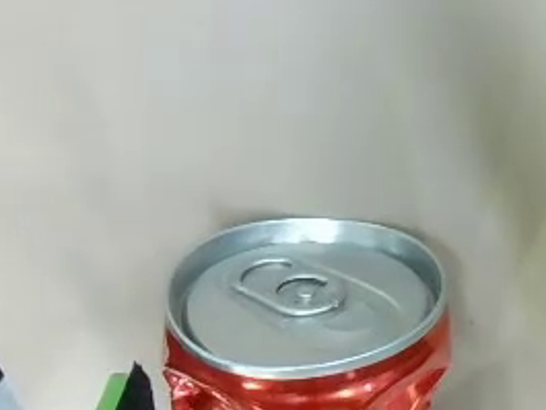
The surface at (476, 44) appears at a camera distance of 13.0 cm.
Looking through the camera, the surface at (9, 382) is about 21.1 cm away.
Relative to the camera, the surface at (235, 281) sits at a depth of 14.3 cm.
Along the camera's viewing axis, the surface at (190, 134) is 15.6 cm out.
